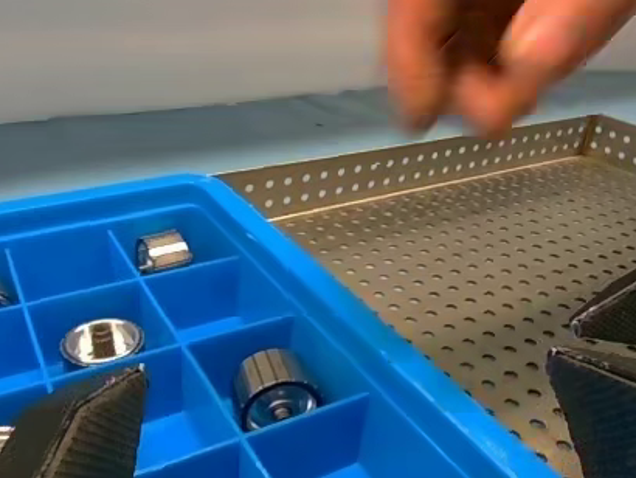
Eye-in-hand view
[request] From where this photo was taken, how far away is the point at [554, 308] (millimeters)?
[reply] Its depth is about 369 millimeters.
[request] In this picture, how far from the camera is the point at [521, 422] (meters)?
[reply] I'd say 0.274 meters.
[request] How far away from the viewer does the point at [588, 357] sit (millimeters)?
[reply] Somewhere near 95 millimeters.
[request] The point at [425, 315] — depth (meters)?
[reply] Depth: 0.355 meters.
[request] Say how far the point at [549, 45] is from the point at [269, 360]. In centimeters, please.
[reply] roughly 16.1 centimeters
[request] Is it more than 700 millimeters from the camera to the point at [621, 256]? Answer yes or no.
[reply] no
